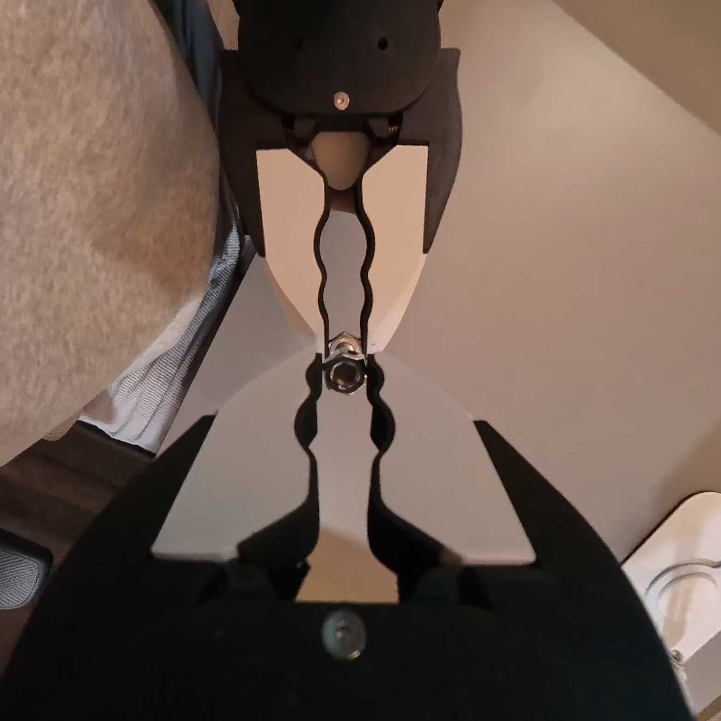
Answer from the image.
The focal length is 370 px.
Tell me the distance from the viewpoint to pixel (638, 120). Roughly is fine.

Looks like 11 inches.

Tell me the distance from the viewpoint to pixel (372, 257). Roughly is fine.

Looks like 6 inches.

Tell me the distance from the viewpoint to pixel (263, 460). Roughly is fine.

Looks like 3 inches.

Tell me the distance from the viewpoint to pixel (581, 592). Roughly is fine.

Looks like 2 inches.

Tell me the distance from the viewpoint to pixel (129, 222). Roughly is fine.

Looks like 10 inches.

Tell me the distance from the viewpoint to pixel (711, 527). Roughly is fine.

Looks like 16 inches.

